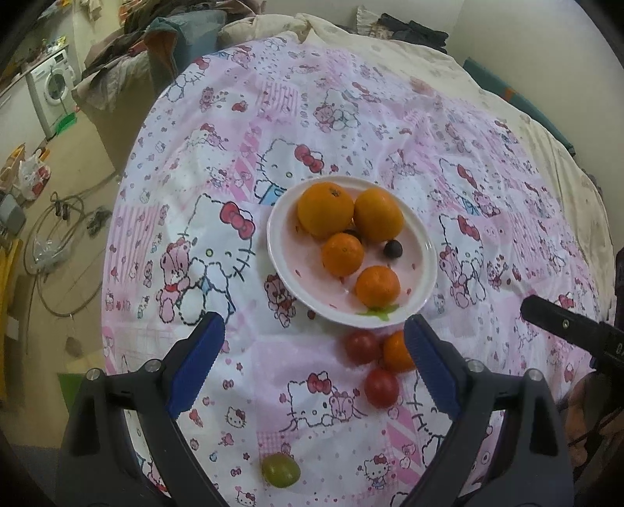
Is point x=256, y=207 at a shallower depth than point x=288, y=100?
A) No
B) Yes
=> B)
What's the straight distance from point x=256, y=207 over to point x=190, y=426?
A) 24 cm
B) 3 cm
C) 6 cm
D) 12 cm
=> A)
Work out how far point x=490, y=316 is from the camera's viewpoint.
A) 18 cm
B) 25 cm
C) 13 cm
=> B)
Could you figure out which of point x=190, y=426 and point x=194, y=225 is farther away?
A) point x=194, y=225
B) point x=190, y=426
=> A)
Estimate how far point x=273, y=139 lies from point x=164, y=184 in the physical scene.
A) 29 cm
B) 18 cm
=> B)
Length of the straight line joining point x=288, y=100 and point x=490, y=316?
A) 49 cm
B) 24 cm
C) 103 cm
=> A)
So how far away from us is point x=273, y=139 in this picture?
A) 34 cm
B) 20 cm
C) 56 cm
D) 92 cm
=> A)
